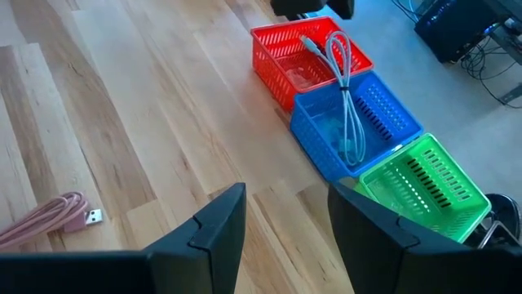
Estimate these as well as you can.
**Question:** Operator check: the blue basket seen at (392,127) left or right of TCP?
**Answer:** Right

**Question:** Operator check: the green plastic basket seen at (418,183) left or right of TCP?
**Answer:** Right

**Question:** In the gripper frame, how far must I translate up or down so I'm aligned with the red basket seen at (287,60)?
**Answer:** Up by 3.9 cm

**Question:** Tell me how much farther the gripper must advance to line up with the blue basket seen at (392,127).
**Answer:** Around 26.2 cm

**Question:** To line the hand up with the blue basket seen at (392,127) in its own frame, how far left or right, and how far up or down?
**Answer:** Right by 16.7 cm, down by 4.8 cm

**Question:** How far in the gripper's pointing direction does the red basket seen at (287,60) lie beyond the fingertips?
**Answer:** Around 33.5 cm

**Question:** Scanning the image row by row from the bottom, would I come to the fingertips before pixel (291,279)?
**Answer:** No

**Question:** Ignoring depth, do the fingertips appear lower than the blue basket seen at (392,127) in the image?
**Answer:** Yes

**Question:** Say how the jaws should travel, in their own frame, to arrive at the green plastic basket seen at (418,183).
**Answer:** Right by 20.1 cm, down by 12.0 cm, forward by 23.3 cm

